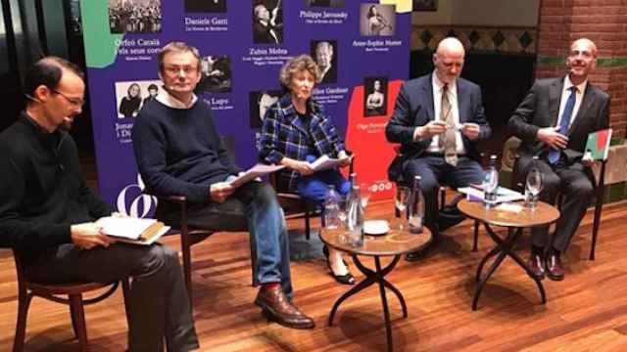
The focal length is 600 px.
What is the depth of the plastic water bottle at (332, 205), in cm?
271.3
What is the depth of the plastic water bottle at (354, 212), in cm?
256.3
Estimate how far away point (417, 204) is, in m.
2.699
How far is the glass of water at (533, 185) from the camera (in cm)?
303.1
